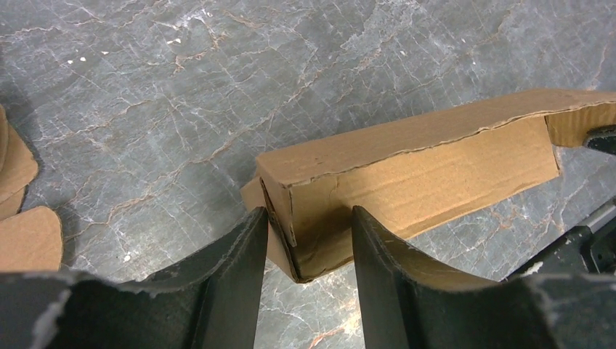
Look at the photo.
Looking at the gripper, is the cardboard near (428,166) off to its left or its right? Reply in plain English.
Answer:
Confirmed: right.
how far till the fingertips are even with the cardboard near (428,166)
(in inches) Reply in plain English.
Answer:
The cardboard near (428,166): 1.1 inches.
